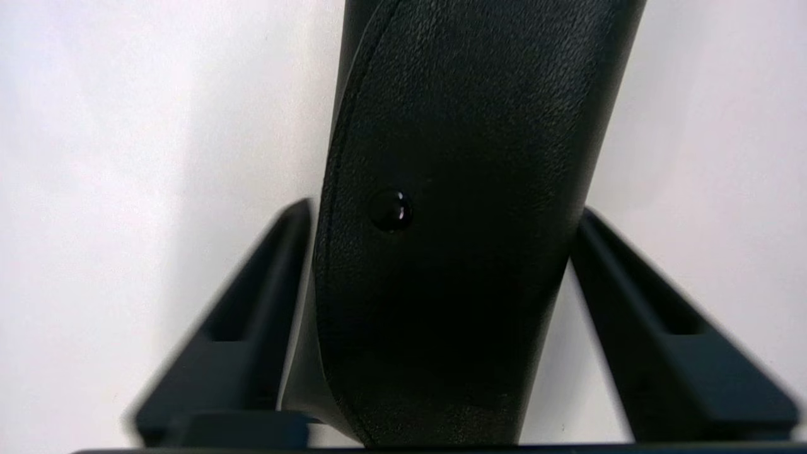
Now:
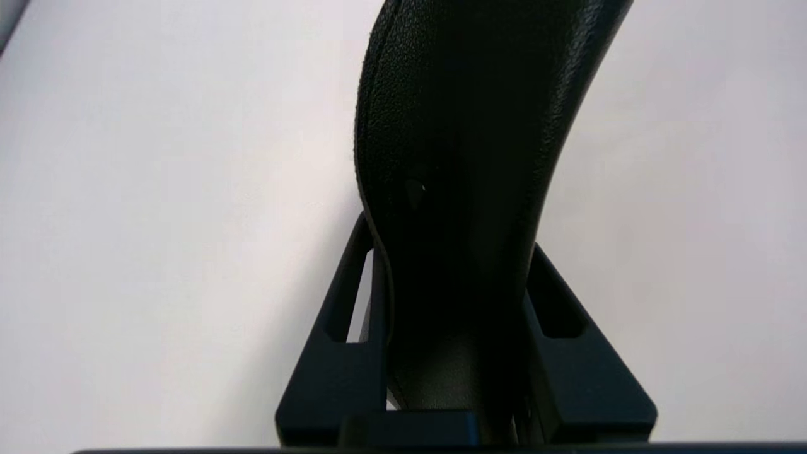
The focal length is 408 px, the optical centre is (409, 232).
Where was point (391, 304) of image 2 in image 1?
on the gripper
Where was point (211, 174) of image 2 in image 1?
[97, 233]
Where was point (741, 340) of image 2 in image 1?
out of view
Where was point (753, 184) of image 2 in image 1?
out of view
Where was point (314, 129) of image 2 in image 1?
[225, 99]
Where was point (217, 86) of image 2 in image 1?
[33, 81]
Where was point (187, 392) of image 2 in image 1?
out of view
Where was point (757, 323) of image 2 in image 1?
out of view
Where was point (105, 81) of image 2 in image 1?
out of view
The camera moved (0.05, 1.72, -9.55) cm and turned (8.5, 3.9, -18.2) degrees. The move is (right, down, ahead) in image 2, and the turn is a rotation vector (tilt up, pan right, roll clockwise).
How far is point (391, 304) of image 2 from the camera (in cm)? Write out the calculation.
In image 1: it moves with the camera, so can't triangulate
Estimated depth ≈ 8.5 cm
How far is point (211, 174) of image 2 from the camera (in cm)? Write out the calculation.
In image 1: (97, 233)
Lens distortion: small
Without the rotation = (97, 233) rotated by (-8.5, -3.9, 18.2) degrees = (60, 187)
Shift in x = 60 - 211 = -151 px
Pixels from centre = 60 - 409 = -349 px
Depth = (focal length * move right - pixels from centre * move ahead) / shift = (408 * 0.05 - (-349) * (-9.55)) / (-151) = (20.4 - 3332.95) / (-151) = -3312.55 / (-151) = 21.9 cm
